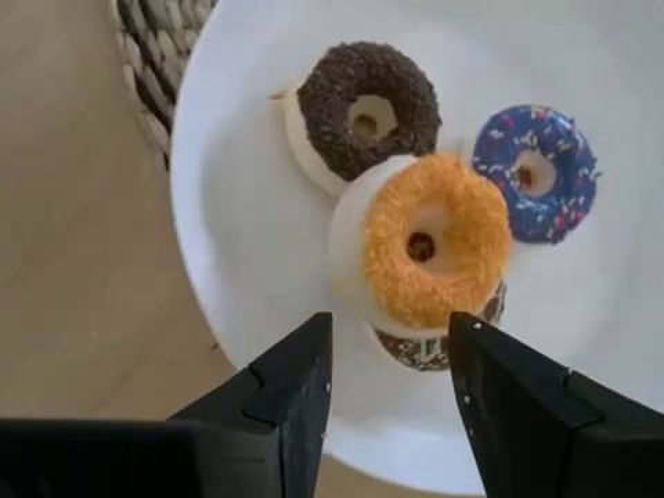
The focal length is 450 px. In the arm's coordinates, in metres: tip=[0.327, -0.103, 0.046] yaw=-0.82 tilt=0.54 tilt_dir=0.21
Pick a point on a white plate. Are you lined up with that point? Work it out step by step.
White plate: at (616, 295)
Where the gripper would land: (369, 330)
Gap right in the picture ≈ 0.114 m
Gap up in the picture ≈ 0.010 m
Picture right, in the arm's axes = (cos(yaw), sin(yaw)) = (cos(-0.82), sin(-0.82)) = (0.682, -0.731)
Picture up, in the arm's axes = (-sin(yaw), cos(yaw)) = (0.731, 0.682)
Move = gap right · picture right + gap up · picture up = 0.114 · (0.682, -0.731) + 0.010 · (0.731, 0.682) = (0.085, -0.077) m
Target = tip + move = (0.327, -0.103) + (0.085, -0.077) = (0.412, -0.180) m
Length of the move = √(0.085² + (-0.077)²) = 0.115 m
Lined up (within 0.02 m)? 0.115 ≥ 0.02, so no
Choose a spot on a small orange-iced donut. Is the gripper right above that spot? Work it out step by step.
Small orange-iced donut: at (419, 233)
Where the gripper would land: (369, 330)
Gap right in the picture ≈ 0.014 m
Gap up in the picture ≈ 0.025 m
Picture right, in the arm's axes = (cos(yaw), sin(yaw)) = (cos(-0.82), sin(-0.82)) = (0.682, -0.731)
Picture up, in the arm's axes = (-sin(yaw), cos(yaw)) = (0.731, 0.682)
Move = gap right · picture right + gap up · picture up = 0.014 · (0.682, -0.731) + 0.025 · (0.731, 0.682) = (0.028, 0.007) m
Target = tip + move = (0.327, -0.103) + (0.028, 0.007) = (0.355, -0.096) m
Length of the move = √(0.028² + 0.007²) = 0.029 m
Lined up (within 0.02 m)? 0.029 ≥ 0.02, so no
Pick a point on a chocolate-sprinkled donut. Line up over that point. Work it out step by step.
Chocolate-sprinkled donut: at (361, 108)
Where the gripper would land: (369, 330)
Gap right in the picture ≈ 0.003 m
Gap up in the picture ≈ 0.065 m
Picture right, in the arm's axes = (cos(yaw), sin(yaw)) = (cos(-0.82), sin(-0.82)) = (0.682, -0.731)
Picture up, in the arm's axes = (-sin(yaw), cos(yaw)) = (0.731, 0.682)
Move = gap right · picture right + gap up · picture up = 0.003 · (0.682, -0.731) + 0.065 · (0.731, 0.682) = (0.050, 0.042) m
Target = tip + move = (0.327, -0.103) + (0.050, 0.042) = (0.377, -0.061) m
Length of the move = √(0.050² + 0.042²) = 0.065 m
Lined up to begin with (within 0.02 m)? 0.065 ≥ 0.02, so no
